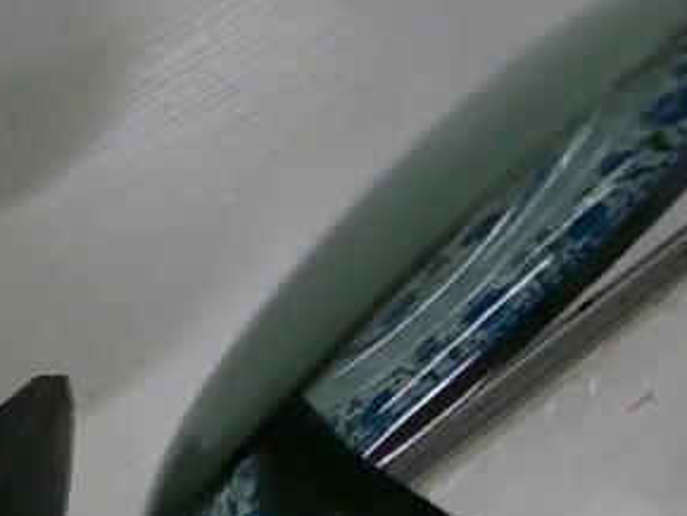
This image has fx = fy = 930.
Prompt: depth from camera for the surface at (274,146)
I need it in centimeters. Digits only.
Response: 31

Prompt: Let me check the distance from the surface at (274,146) to the surface at (374,158). I need it in centimeters. Digits only.
Response: 4

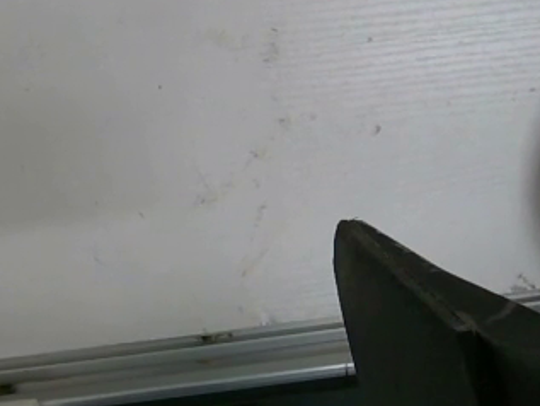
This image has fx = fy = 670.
Prompt: depth from camera for the surface at (121,45)
I need it in centimeters. Digits only.
Response: 27

Prompt: Let me check the distance from the surface at (392,394) to the surface at (60,144). I need it in centimeters. Digits only.
Response: 22

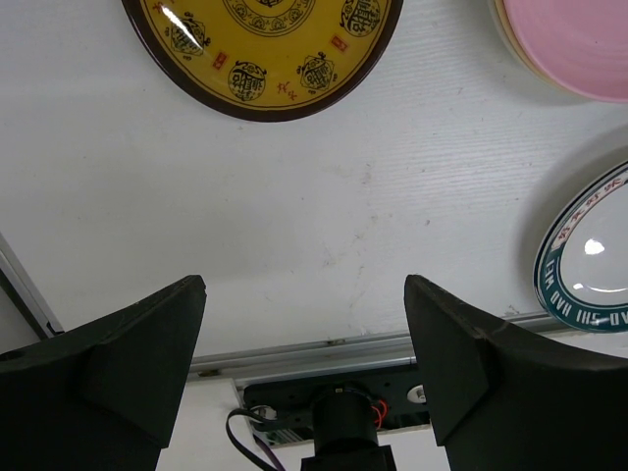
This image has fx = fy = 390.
Prompt: depth from camera for the surface at (22,294)
I need it in centimeters. Digits only.
Response: 32

Prompt: Let me check the distance from the surface at (384,168) to the surface at (232,378). I need it in centimeters. Digits only.
Response: 26

